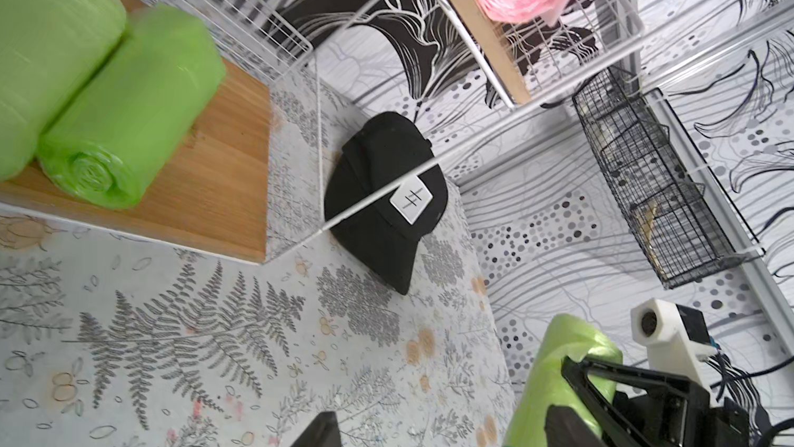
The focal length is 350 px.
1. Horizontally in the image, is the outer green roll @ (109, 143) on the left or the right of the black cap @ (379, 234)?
left
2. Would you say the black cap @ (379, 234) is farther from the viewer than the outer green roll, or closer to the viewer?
farther
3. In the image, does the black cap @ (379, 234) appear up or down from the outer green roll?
down
